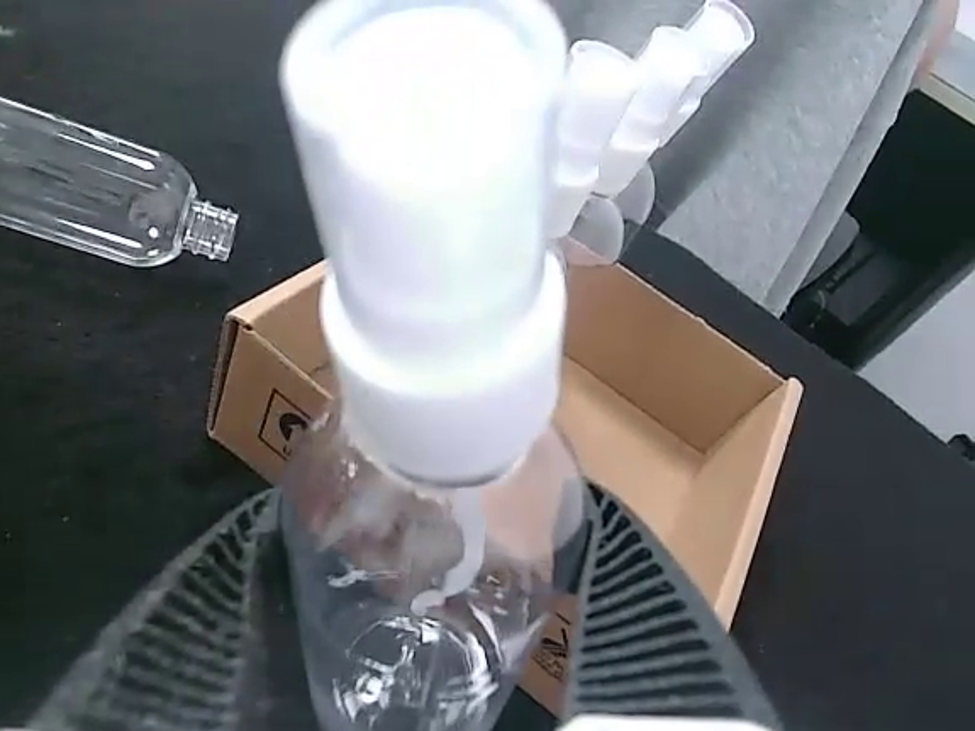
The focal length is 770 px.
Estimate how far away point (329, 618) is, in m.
0.114
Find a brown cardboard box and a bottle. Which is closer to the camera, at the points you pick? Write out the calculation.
Brown cardboard box: pixel (675, 419), depth: about 31.4 cm
Bottle: pixel (46, 177), depth: about 25.1 cm
Compare the depths: 25.1 < 31.4
Closer to the camera: bottle
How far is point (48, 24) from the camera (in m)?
0.349
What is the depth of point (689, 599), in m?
0.099
